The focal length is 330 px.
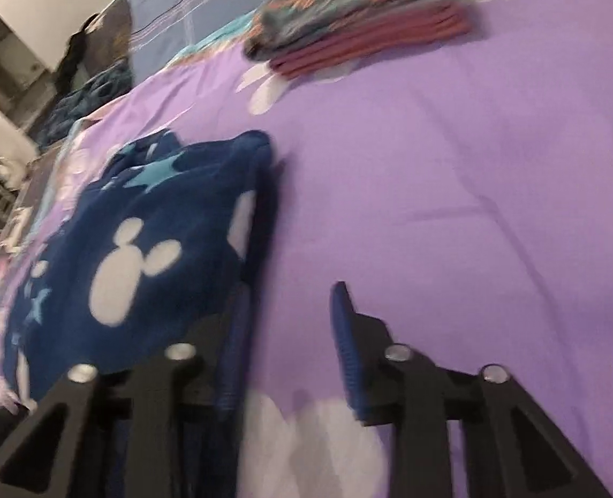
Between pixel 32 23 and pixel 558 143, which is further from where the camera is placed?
pixel 32 23

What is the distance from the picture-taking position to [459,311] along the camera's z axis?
0.405 ft

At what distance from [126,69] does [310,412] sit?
1.397 m

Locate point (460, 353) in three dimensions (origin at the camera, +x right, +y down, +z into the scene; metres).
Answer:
(0.061, 0.042, 0.115)

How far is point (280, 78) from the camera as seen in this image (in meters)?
0.311

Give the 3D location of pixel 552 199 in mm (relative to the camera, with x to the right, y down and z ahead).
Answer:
(109, -18, 114)

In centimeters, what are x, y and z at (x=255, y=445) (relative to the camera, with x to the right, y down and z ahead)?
(-2.3, 10.0, 14.3)

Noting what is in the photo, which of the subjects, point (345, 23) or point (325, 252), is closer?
point (325, 252)

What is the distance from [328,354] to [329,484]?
0.064m

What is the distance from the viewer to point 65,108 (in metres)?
1.023

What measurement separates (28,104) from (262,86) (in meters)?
4.144

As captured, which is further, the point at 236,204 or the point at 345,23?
the point at 345,23

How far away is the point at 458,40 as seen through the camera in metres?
0.205

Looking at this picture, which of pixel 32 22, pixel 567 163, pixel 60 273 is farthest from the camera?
pixel 32 22

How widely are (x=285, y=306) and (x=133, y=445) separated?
12.7 centimetres

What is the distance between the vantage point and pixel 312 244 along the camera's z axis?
0.184 m

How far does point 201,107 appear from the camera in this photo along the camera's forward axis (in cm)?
39.9

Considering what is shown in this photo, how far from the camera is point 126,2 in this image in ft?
2.911

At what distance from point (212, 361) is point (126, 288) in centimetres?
14.0

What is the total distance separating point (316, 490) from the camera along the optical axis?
0.121 metres

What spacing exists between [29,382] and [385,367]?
27.7 centimetres

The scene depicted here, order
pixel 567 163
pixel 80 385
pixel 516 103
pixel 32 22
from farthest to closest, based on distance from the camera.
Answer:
1. pixel 32 22
2. pixel 516 103
3. pixel 567 163
4. pixel 80 385

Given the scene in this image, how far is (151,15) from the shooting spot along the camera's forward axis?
848mm
